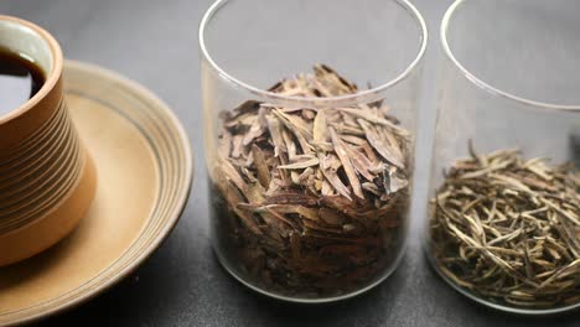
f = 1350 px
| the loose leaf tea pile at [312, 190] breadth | 6.6 cm. |
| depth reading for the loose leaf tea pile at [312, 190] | 46.4 cm. |
